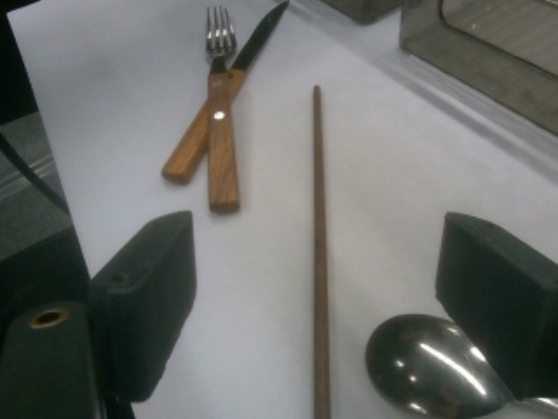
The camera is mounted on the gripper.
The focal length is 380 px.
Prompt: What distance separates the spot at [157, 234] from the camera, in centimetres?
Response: 8.7

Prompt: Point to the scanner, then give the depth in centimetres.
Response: No scanner visible

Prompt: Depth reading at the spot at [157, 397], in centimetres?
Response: 15.6

